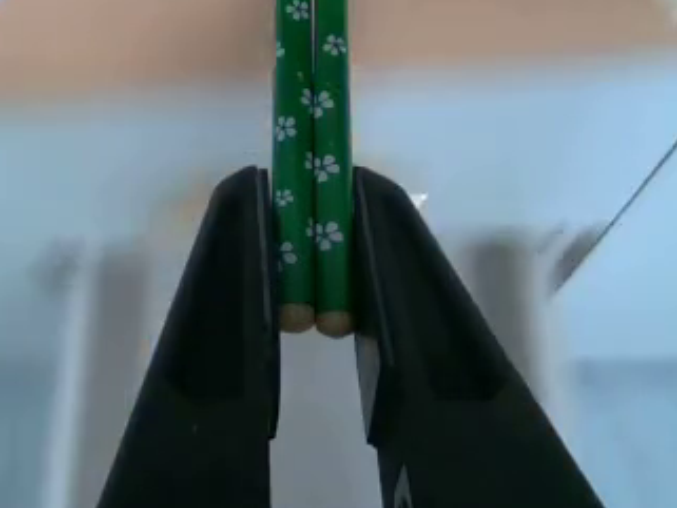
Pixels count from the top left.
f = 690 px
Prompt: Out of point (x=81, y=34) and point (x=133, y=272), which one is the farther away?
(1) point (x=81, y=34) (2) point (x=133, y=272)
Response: 2

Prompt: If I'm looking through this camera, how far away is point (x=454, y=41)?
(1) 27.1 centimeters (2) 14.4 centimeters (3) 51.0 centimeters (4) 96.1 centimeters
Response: 1

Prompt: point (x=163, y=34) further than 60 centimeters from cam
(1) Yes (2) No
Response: 2

